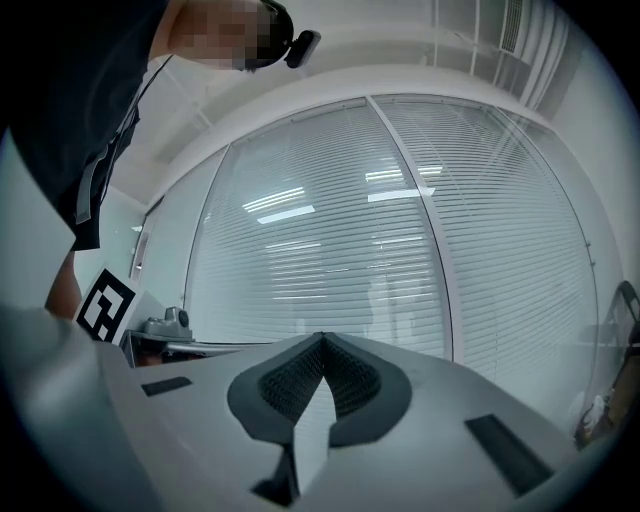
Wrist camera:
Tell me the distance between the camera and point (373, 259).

Approximately 0.413 metres.

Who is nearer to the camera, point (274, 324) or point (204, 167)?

Point (274, 324).

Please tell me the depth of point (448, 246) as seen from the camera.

Approximately 0.360 metres.

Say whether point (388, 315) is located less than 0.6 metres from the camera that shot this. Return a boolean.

True

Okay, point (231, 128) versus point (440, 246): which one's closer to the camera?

Point (440, 246).

